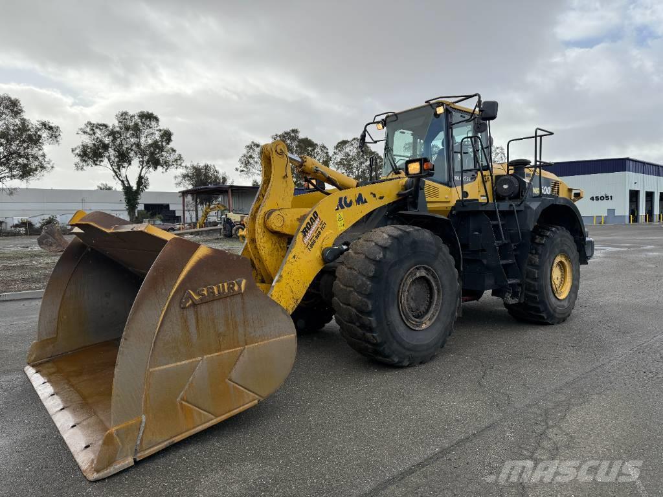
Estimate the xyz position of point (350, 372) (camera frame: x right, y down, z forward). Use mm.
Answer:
(172, 1114, 3986)

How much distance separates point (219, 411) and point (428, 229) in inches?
120

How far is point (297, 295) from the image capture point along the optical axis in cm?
363

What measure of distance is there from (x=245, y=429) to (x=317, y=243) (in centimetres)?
157

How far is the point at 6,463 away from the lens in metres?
2.60

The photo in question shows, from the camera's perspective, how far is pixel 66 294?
389 cm

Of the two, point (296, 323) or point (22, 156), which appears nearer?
point (296, 323)

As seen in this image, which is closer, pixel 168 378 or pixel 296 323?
pixel 168 378

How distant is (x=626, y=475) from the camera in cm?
242

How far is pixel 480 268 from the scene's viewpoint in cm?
513

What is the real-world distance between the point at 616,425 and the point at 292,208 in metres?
3.21

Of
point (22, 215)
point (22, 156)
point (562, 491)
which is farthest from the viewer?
point (22, 215)

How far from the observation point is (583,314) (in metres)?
6.22

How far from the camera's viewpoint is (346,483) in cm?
236

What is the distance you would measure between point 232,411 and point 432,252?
2.27 metres

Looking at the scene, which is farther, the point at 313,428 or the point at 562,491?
the point at 313,428

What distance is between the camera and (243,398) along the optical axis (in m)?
2.86

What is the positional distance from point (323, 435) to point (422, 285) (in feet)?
5.94

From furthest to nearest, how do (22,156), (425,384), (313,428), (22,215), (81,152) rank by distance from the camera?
(22,215) > (81,152) > (22,156) > (425,384) > (313,428)

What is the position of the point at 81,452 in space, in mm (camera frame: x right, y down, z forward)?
(-1371, 1122, 2438)

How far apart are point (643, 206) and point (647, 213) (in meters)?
3.52

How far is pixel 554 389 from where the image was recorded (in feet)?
11.7

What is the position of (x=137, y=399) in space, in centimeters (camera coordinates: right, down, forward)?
(-106, 83, 244)
